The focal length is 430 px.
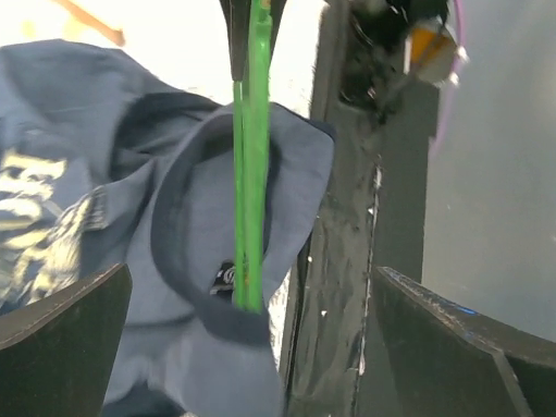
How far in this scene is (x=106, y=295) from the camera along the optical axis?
0.13m

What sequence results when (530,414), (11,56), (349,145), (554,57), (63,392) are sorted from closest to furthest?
(530,414)
(63,392)
(11,56)
(349,145)
(554,57)

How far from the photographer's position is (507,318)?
0.44m

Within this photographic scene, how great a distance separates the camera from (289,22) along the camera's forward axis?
0.47 metres

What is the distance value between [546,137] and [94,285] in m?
0.55

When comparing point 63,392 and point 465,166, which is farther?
point 465,166

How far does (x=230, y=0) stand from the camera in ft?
0.63

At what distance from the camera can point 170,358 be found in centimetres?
33.4

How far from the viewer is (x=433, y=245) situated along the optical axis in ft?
1.45

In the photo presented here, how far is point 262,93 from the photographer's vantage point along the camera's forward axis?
0.590ft

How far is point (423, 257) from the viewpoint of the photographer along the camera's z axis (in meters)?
0.44

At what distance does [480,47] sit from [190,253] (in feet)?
1.39

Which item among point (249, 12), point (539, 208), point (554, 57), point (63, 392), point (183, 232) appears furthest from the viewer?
point (554, 57)

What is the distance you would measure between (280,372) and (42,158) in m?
0.26

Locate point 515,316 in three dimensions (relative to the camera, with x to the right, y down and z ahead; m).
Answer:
(0.244, 0.111, 0.447)

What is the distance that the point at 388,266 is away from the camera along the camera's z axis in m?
0.42

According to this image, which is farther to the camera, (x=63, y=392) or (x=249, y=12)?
(x=249, y=12)

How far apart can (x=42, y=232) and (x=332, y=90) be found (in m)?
0.31

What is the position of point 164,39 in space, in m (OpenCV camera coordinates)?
(-0.113, -0.168, 0.424)

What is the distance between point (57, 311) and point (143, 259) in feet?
0.84

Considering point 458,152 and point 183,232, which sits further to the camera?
point 458,152

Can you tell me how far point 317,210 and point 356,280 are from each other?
0.08m

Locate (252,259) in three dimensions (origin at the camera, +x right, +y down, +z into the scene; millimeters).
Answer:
(-11, 23, 191)
